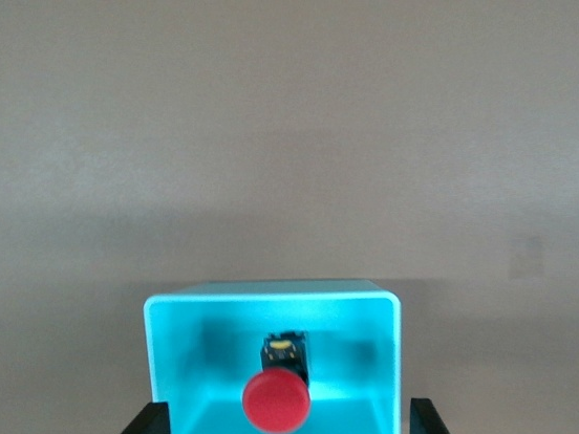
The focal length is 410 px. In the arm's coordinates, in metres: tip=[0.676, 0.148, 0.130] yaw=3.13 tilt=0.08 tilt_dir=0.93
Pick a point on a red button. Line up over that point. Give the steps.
Red button: pixel (276, 398)
Going straight down, the gripper lands at: (312, 313)
Gap right in the picture ≈ -0.016 m
Gap up in the picture ≈ -0.025 m
Picture right, in the arm's axes = (cos(yaw), sin(yaw)) = (cos(3.13), sin(3.13)) = (-1.000, 0.012)
Picture up, in the arm's axes = (-sin(yaw), cos(yaw)) = (-0.012, -1.000)
Move = gap right * picture right + gap up * picture up = -0.016 * (-1.000, 0.012) + (-0.025) * (-0.012, -1.000) = (0.016, 0.025) m
New position = tip + move = (0.676, 0.148) + (0.016, 0.025) = (0.692, 0.173) m
Distance to move = sqrt(0.016^2 + 0.025^2) = 0.030 m
Already lined up (within 0.02 m)? 0.030 >= 0.02, so no
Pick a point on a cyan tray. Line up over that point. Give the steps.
Cyan tray: pixel (383, 377)
Going straight down, the gripper lands at: (312, 313)
Gap right in the picture ≈ 0.047 m
Gap up in the picture ≈ -0.032 m
Picture right, in the arm's axes = (cos(yaw), sin(yaw)) = (cos(3.13), sin(3.13)) = (-1.000, 0.012)
Picture up, in the arm's axes = (-sin(yaw), cos(yaw)) = (-0.012, -1.000)
Move = gap right * picture right + gap up * picture up = 0.047 * (-1.000, 0.012) + (-0.032) * (-0.012, -1.000) = (-0.047, 0.033) m
New position = tip + move = (0.676, 0.148) + (-0.047, 0.033) = (0.629, 0.181) m
Distance to move = sqrt((-0.047)^2 + 0.033^2) = 0.057 m
Already lined up (within 0.02 m)? 0.057 >= 0.02, so no
